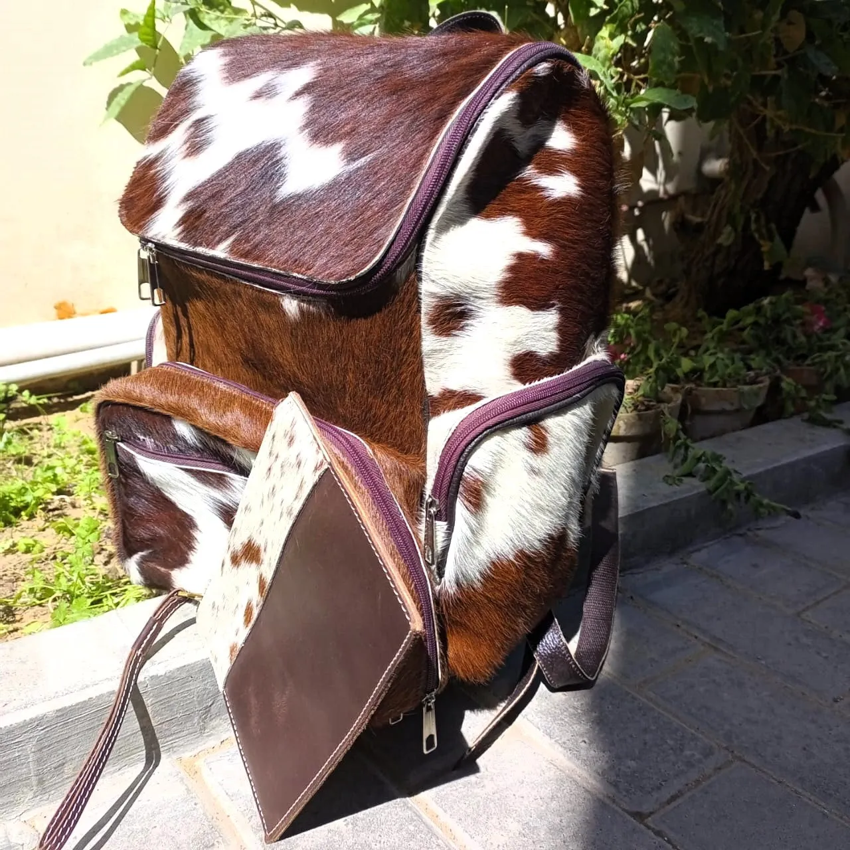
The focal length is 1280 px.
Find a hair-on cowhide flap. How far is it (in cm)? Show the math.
Pixel: (315, 147)
Endpoints: (121, 215), (570, 58)
Apparent size = sqrt((570 - 121)**2 + (215 - 58)**2) = 476 px
Real size ~ 29.6 cm
Depth = focal length * real size / apparent size = 1280 * 29.6 / 476 = 79.6 cm
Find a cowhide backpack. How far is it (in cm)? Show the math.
Pixel: (369, 382)
Endpoints: (279, 834), (410, 42)
Apparent size = sqrt((410 - 279)**2 + (834 - 42)**2) = 803 px
Real size ~ 48.7 cm
Depth = focal length * real size / apparent size = 1280 * 48.7 / 803 = 77.6 cm
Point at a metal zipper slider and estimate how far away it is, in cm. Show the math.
Pixel: (431, 530)
Endpoints: (430, 566), (431, 495)
Apparent size = sqrt((431 - 430)**2 + (566 - 495)**2) = 71 px
Real size ~ 4.2 cm
Depth = focal length * real size / apparent size = 1280 * 4.2 / 71 = 75.7 cm
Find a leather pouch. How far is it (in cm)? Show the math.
Pixel: (316, 611)
Endpoints: (275, 839), (327, 424)
Apparent size = sqrt((327 - 275)**2 + (839 - 424)**2) = 418 px
Real size ~ 24.2 cm
Depth = focal length * real size / apparent size = 1280 * 24.2 / 418 = 74.1 cm
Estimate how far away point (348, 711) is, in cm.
71.3
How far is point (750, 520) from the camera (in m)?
1.18
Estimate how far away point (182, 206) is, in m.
0.85
